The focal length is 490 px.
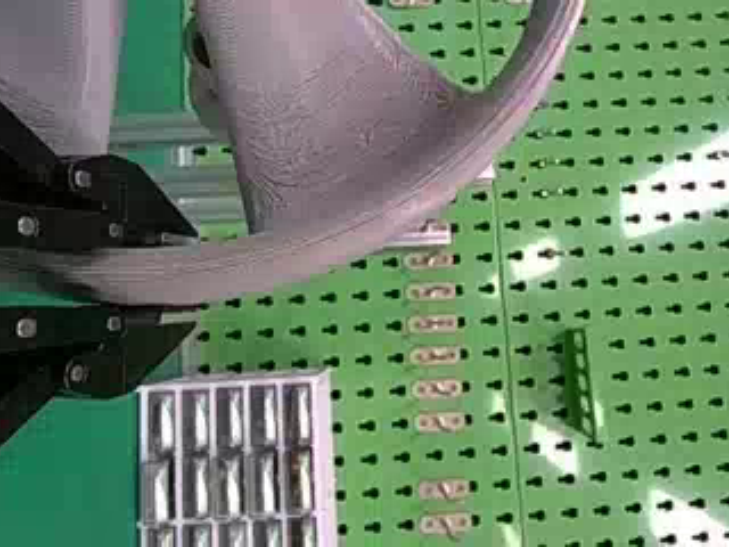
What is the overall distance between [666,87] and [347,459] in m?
0.797

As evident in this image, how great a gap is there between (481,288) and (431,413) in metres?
0.210

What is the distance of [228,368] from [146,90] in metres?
0.417

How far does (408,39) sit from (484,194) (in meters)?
0.291

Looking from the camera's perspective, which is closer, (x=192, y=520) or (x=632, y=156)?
(x=192, y=520)

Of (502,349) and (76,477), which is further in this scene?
(502,349)

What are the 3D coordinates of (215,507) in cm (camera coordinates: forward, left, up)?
(59.0, 17.6, -27.8)

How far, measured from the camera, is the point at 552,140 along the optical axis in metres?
0.789

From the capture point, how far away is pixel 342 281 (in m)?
0.775

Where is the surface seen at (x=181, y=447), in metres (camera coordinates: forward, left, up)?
(0.599, 0.219, -0.209)

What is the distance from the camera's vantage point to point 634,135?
78.5cm

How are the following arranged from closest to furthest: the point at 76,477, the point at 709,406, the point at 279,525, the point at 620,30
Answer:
the point at 76,477
the point at 279,525
the point at 709,406
the point at 620,30

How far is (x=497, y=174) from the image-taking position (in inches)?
30.91

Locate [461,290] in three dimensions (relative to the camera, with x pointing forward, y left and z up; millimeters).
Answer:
(775, -155, -27)

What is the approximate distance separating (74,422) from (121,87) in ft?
1.335

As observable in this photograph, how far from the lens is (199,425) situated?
0.606 meters

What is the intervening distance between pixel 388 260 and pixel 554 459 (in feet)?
1.297

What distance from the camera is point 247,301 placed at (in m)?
0.777

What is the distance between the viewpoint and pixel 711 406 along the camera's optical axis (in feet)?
2.367

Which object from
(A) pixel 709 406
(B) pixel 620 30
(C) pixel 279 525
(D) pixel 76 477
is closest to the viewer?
(D) pixel 76 477

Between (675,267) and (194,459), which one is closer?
(194,459)

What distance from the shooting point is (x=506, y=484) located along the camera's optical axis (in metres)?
0.731

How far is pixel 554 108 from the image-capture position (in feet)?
2.609
